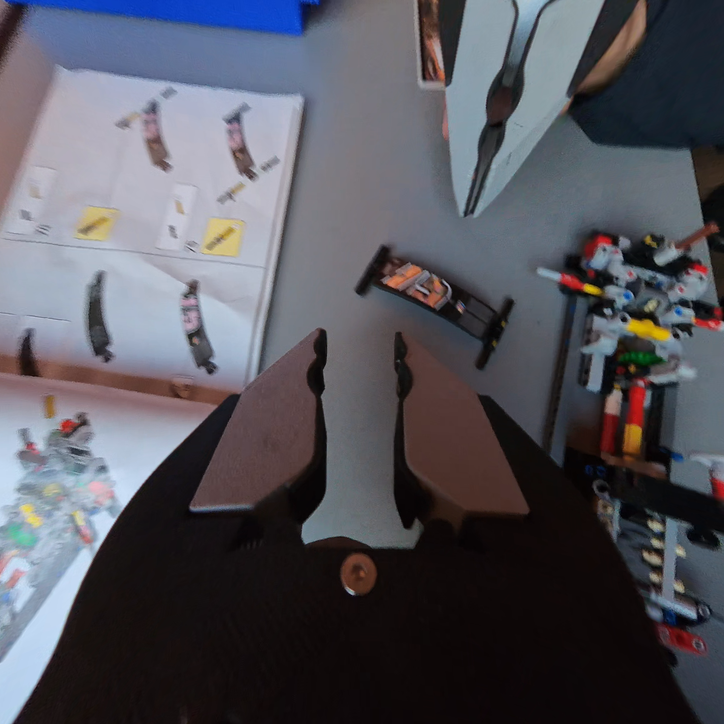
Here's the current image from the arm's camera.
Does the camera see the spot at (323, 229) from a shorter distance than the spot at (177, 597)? No.
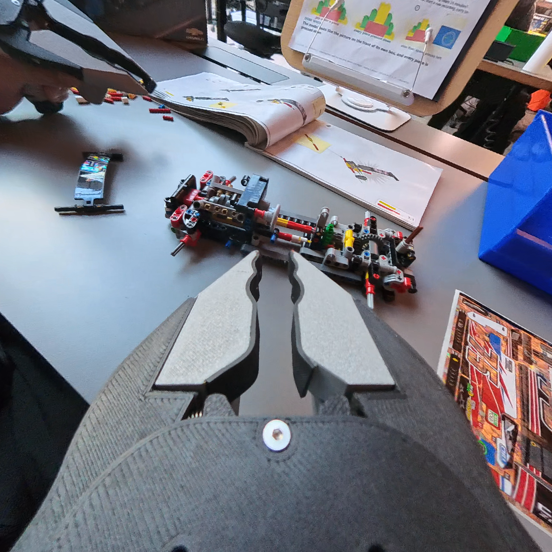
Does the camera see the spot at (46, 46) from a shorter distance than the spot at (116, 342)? No.
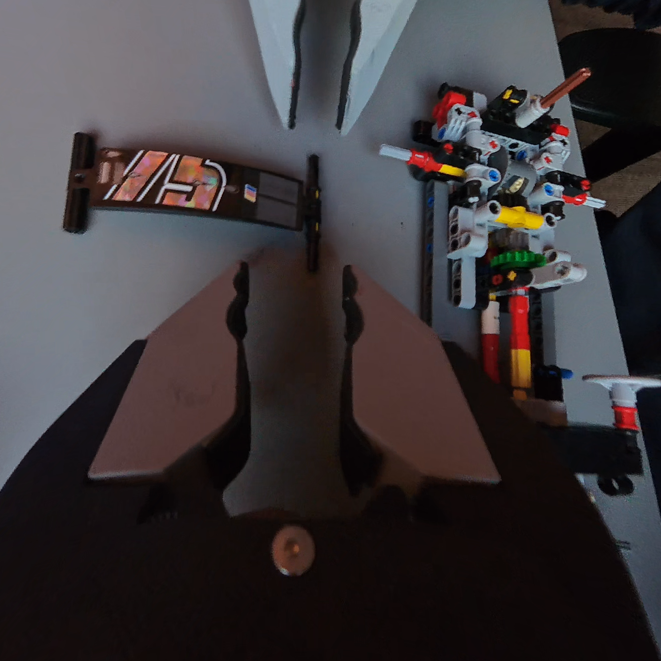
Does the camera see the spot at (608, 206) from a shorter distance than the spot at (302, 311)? No.
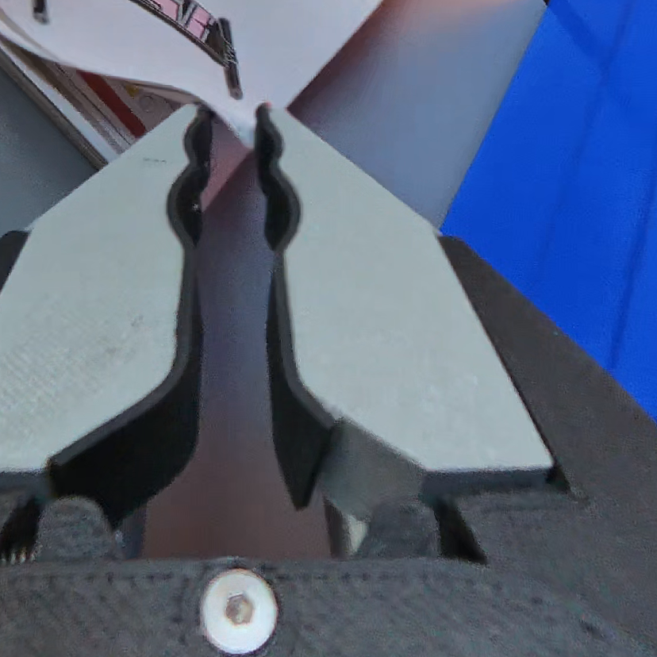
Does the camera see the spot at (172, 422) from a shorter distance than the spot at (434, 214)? Yes.
